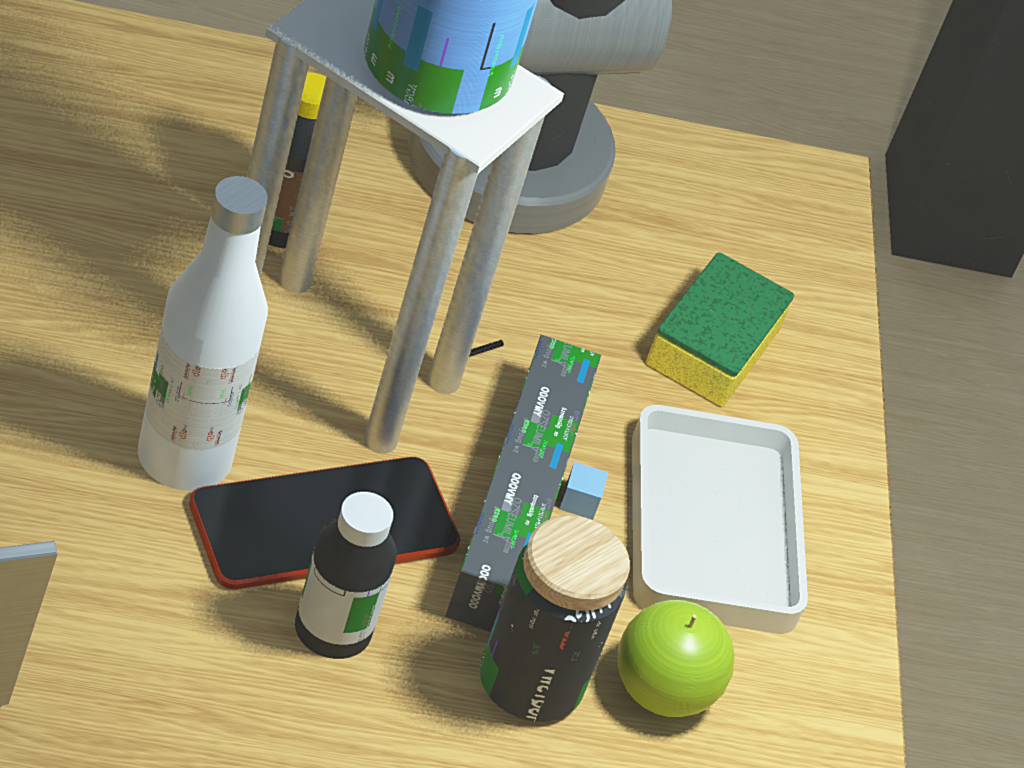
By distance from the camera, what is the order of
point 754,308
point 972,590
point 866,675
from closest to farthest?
point 866,675
point 754,308
point 972,590

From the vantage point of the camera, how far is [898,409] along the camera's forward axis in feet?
10.382

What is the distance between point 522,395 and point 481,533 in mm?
120

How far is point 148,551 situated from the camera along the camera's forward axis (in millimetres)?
1764

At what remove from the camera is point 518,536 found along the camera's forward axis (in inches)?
69.85

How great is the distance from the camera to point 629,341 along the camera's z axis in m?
1.972

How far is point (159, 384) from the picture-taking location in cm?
175.0

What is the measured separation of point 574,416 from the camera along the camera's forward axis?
1.850 meters

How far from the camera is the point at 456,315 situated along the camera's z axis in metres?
1.851

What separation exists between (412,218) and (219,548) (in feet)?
1.107

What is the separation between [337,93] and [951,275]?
64.69 inches

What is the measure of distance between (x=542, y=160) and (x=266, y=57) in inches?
8.83

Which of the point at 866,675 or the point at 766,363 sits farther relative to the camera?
the point at 766,363

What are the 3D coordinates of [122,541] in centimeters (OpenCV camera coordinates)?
(-23.6, 9.6, 176.5)

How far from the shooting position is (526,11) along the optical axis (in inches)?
64.67

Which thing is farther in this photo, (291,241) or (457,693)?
(291,241)

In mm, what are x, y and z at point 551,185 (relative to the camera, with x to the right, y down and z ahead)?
(27, -137, 2006)
